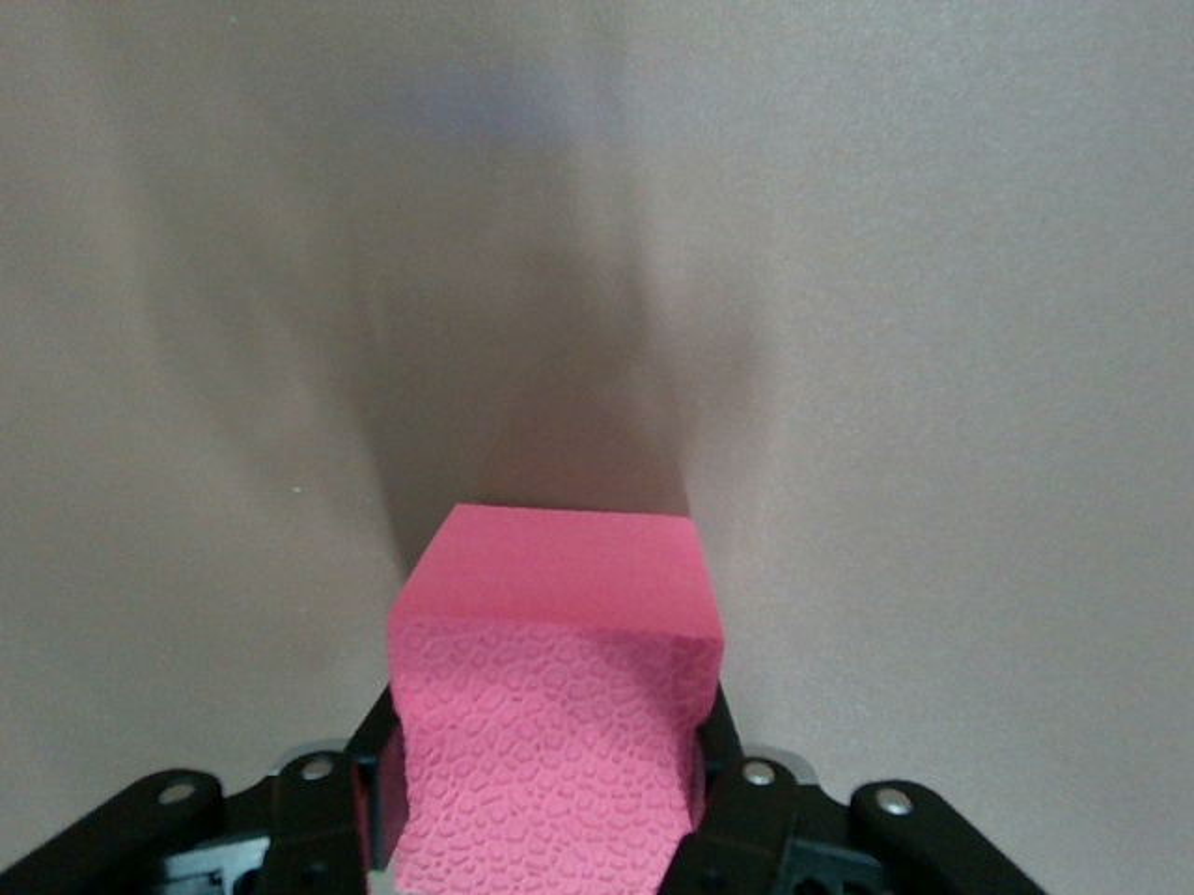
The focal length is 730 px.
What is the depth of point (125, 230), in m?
0.171
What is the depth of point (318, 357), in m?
0.176
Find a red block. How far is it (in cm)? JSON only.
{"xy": [556, 690], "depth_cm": 12.6}
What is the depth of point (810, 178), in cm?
14.9
